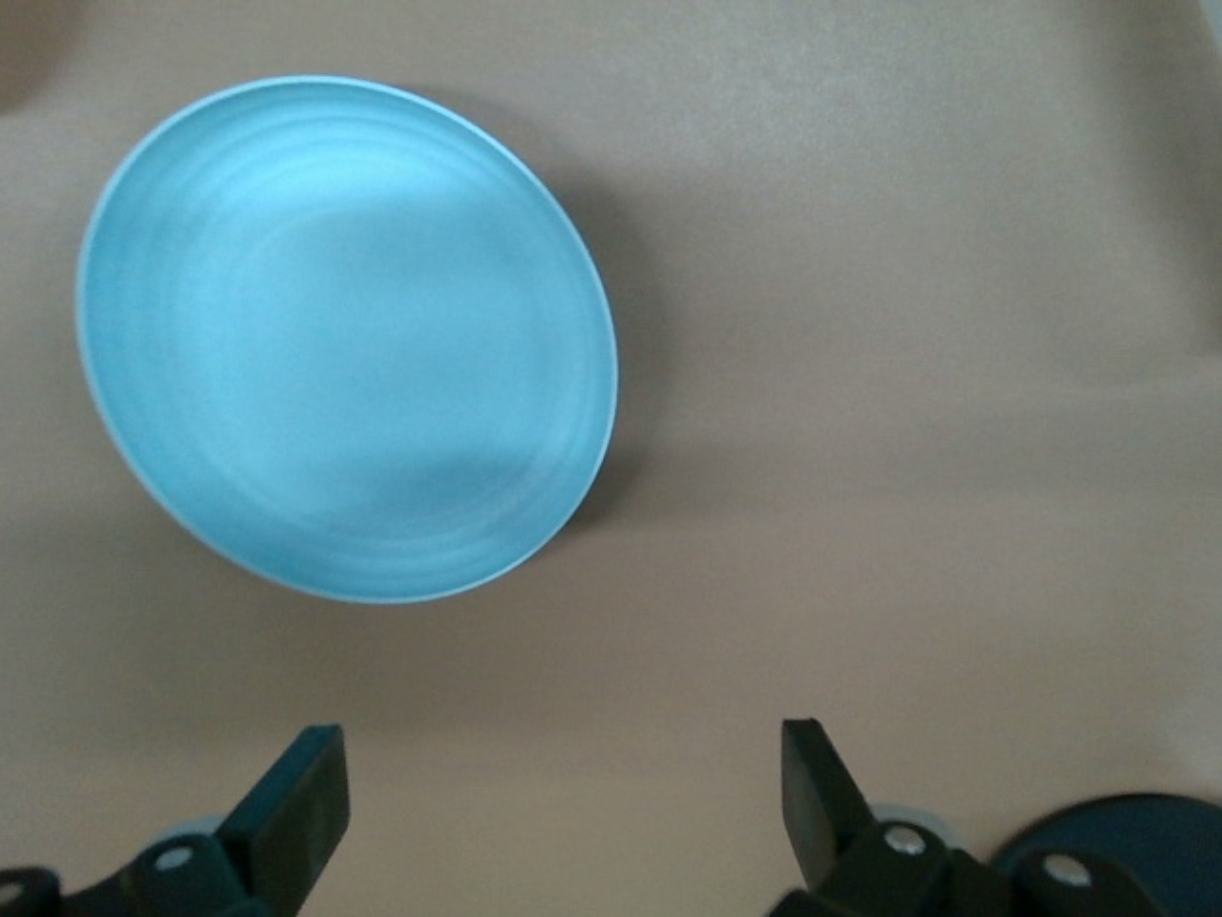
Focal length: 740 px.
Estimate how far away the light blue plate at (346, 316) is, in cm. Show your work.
True size ≈ 19.9 cm
Edge pixels: (147, 139), (546, 539)
Size in the image = √((546 − 147)² + (539 − 139)²) = 565 px
Depth = focal length × true size ÷ size in the image = 740 × 19.9 ÷ 565 = 26.1 cm
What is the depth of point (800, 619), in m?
0.330
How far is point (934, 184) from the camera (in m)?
0.260
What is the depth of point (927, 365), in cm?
28.5
